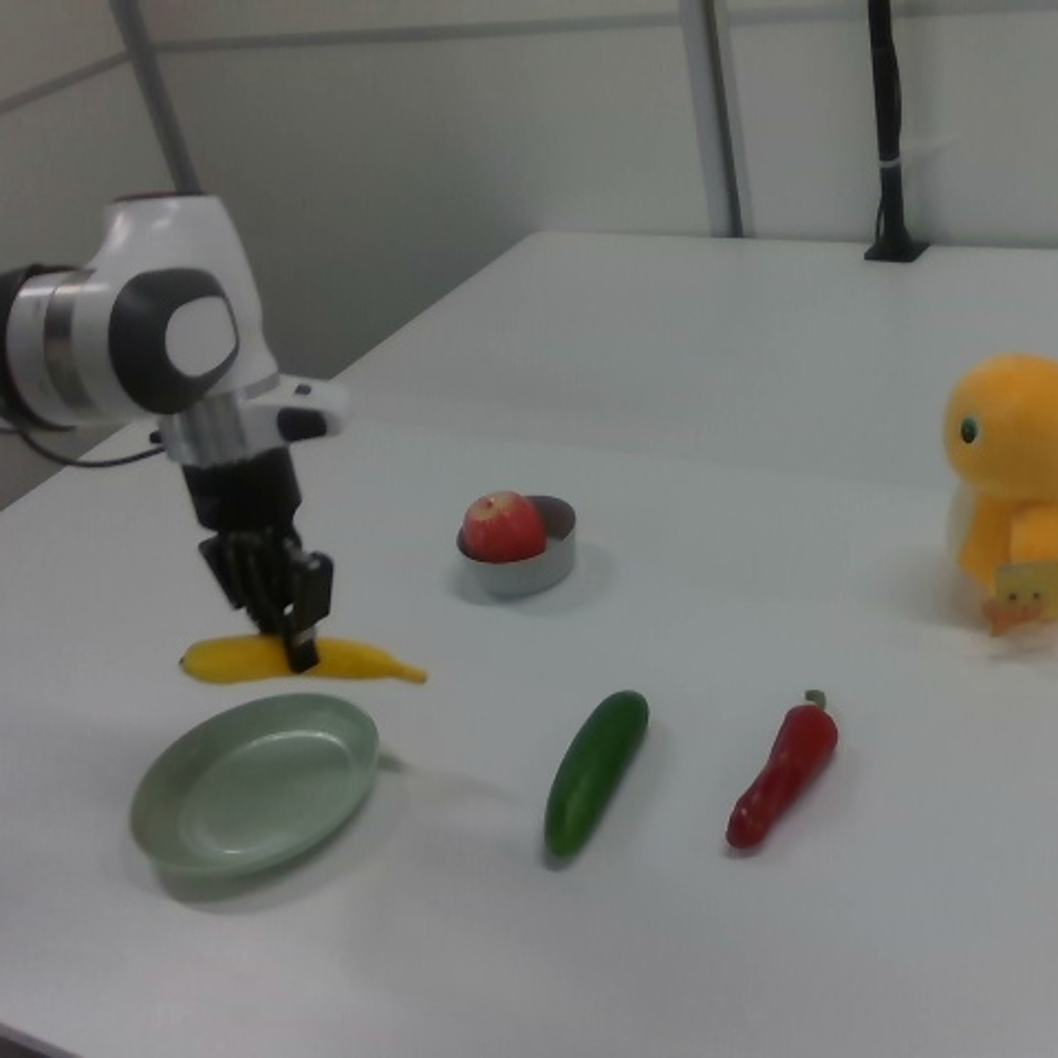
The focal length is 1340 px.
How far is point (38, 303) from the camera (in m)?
0.816
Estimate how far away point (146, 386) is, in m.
0.816
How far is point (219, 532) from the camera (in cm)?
95.9
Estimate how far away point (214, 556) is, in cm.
102.9
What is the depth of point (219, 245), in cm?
89.2
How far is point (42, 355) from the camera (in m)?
0.808
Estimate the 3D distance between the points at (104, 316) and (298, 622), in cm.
27.9
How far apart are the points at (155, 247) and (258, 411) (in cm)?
12.9
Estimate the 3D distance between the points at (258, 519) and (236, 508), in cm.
1.7
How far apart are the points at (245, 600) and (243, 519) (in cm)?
9.9
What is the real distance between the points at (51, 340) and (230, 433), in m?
0.142
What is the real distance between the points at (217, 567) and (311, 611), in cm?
9.7
